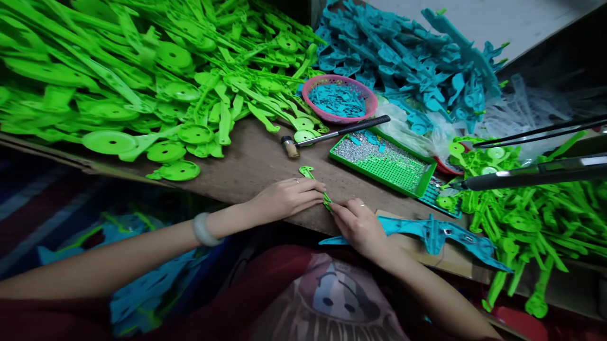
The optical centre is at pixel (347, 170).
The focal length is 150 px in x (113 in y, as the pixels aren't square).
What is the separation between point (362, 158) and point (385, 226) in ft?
0.646

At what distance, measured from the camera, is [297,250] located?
327mm

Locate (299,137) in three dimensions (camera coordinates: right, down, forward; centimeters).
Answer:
(-10.2, -9.4, 32.8)

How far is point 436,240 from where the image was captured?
32.7 centimetres

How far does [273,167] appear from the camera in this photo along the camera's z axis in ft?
1.009

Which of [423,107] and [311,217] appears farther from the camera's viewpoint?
[423,107]

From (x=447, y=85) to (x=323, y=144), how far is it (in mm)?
462

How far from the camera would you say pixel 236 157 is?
297mm

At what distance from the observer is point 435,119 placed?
1.260 feet

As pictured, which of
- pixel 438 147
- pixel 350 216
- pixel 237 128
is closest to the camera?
pixel 350 216

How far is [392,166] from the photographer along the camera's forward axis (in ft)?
1.232

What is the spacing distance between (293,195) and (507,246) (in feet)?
1.725

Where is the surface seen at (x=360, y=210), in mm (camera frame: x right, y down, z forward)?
(21, 87, 253)

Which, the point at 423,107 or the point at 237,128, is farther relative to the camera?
the point at 423,107

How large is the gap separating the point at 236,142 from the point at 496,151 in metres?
0.612

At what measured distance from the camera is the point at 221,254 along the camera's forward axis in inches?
18.04

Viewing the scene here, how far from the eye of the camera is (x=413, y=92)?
43.2 centimetres

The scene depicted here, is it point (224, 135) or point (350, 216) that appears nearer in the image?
point (350, 216)

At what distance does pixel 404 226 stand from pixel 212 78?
0.531 metres

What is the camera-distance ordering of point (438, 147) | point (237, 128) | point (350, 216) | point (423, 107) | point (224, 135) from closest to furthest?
point (350, 216), point (224, 135), point (237, 128), point (438, 147), point (423, 107)

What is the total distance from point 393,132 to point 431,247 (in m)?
0.332

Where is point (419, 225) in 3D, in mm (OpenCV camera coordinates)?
(154, 154, 324)

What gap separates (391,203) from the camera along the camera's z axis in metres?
0.350
